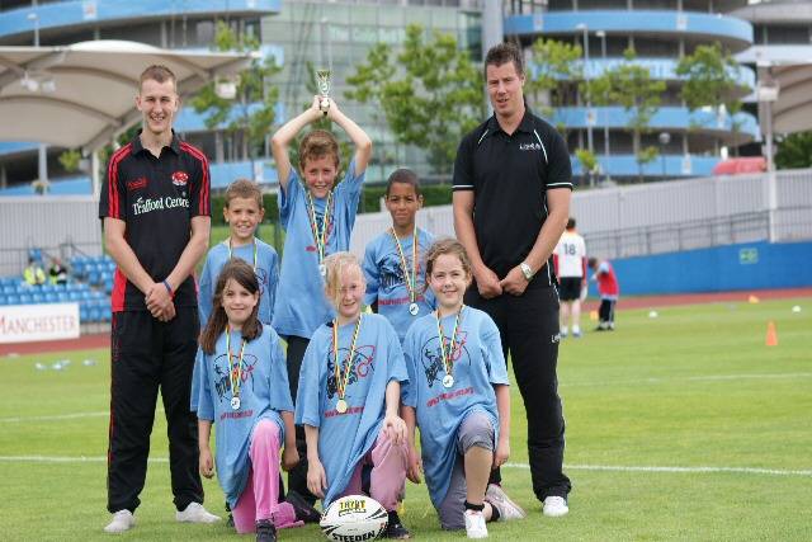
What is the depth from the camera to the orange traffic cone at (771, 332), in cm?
2293.8
